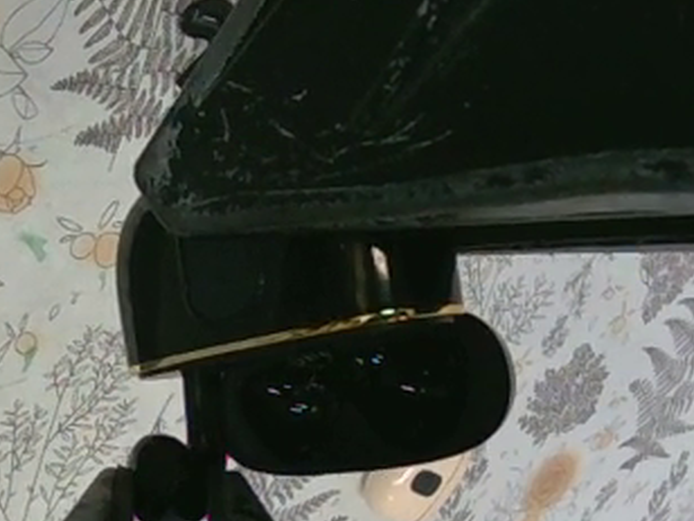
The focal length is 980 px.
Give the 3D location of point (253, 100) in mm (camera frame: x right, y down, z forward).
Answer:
(-12, -20, 122)

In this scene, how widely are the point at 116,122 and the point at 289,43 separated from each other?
205mm

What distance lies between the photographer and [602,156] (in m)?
0.093

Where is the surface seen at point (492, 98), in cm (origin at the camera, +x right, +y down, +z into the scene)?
(1.4, -1.6, 10.4)

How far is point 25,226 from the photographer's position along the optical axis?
0.306 meters

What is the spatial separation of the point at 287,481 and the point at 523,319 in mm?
141

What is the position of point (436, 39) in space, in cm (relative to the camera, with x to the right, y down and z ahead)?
(0.9, -2.3, 10.9)

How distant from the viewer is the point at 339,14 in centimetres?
11.6

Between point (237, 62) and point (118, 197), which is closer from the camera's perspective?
point (237, 62)

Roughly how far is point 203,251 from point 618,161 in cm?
6.2

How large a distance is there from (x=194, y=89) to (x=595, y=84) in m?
0.052

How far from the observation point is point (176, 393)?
372 millimetres

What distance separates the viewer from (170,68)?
318 mm

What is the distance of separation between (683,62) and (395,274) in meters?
0.046

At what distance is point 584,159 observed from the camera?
3.73 inches

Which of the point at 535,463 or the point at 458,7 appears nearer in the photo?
the point at 458,7

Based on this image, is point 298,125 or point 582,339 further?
point 582,339

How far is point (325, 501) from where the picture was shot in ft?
1.486

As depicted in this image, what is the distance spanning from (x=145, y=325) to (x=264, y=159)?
0.112ft

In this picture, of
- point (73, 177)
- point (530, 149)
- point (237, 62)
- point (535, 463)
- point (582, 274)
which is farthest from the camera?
point (535, 463)

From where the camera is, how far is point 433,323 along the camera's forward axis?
138mm

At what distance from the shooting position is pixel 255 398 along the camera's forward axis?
0.479 ft

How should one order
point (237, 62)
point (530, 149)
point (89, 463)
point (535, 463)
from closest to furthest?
point (530, 149)
point (237, 62)
point (89, 463)
point (535, 463)
